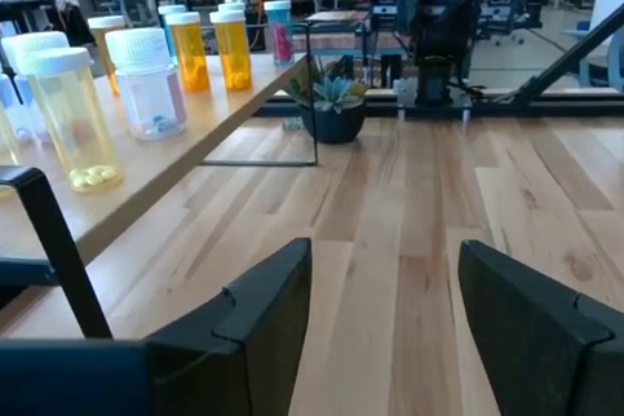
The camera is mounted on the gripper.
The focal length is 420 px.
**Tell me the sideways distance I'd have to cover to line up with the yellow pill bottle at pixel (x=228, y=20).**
0.11 metres to the left

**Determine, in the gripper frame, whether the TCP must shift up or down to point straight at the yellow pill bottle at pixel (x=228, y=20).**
Up

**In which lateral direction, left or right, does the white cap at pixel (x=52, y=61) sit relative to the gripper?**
Left

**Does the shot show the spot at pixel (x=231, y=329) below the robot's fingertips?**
Yes

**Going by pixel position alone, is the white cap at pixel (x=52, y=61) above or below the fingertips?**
Above

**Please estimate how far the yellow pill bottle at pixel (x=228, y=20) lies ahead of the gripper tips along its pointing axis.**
Roughly 0.25 metres

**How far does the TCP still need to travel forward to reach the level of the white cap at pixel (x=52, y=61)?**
Roughly 0.08 metres

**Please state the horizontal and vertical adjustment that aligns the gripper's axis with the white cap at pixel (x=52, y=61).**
0.13 metres to the left, 0.05 metres up

